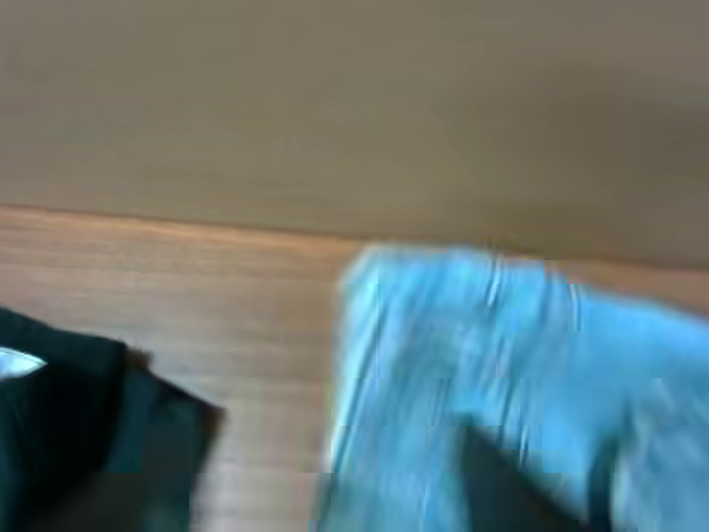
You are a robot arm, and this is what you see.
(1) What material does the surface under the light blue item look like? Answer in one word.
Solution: Wood
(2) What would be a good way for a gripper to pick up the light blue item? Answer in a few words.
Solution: Pinch a fold and lift gently
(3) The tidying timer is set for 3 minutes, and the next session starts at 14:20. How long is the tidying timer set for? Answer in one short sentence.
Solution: The tidying timer is set for 3 minutes.
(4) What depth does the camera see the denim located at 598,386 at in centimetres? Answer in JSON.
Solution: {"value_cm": 27.2}
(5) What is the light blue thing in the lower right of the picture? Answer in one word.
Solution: Clothing
